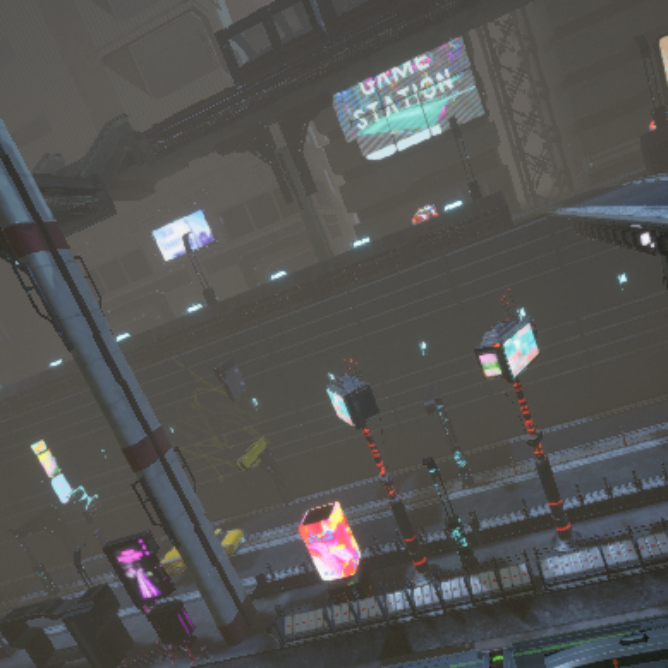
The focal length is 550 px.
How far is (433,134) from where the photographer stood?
4018 cm

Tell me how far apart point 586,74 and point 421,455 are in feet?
93.4

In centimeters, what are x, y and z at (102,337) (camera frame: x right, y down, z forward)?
(-919, 29, 2301)

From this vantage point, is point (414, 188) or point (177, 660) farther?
point (414, 188)

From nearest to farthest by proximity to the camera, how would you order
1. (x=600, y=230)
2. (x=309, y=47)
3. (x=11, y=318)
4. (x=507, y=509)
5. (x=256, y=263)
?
(x=600, y=230) < (x=507, y=509) < (x=309, y=47) < (x=256, y=263) < (x=11, y=318)

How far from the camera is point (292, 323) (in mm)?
34459

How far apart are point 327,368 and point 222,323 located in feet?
24.4

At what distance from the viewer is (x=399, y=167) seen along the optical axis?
41445mm

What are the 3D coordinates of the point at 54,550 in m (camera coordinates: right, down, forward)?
(-21.63, 17.04, 43.09)

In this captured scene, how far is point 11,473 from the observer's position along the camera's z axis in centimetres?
4214

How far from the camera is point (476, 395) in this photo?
108ft

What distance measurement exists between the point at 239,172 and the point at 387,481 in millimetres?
34471

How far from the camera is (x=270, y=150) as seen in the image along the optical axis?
119 feet

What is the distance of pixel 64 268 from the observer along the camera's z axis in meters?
22.3

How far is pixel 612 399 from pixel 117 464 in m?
33.6

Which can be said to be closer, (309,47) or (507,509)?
(507,509)

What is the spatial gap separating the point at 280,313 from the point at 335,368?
482cm

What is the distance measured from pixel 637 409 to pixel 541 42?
2781 cm

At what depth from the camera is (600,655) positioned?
9764 millimetres

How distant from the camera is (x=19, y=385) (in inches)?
1616

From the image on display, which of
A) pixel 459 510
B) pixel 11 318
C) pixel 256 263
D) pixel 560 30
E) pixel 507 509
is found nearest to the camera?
pixel 507 509

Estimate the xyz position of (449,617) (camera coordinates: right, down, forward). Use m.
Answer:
(4.51, 11.09, 20.07)
